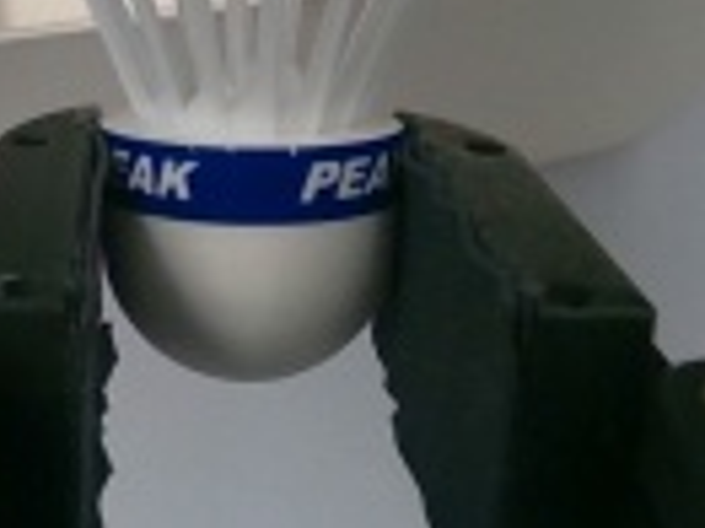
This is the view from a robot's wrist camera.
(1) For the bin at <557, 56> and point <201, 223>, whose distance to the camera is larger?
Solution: the bin at <557, 56>
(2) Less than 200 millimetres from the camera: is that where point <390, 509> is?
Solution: no
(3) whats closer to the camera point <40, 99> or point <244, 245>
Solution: point <244, 245>
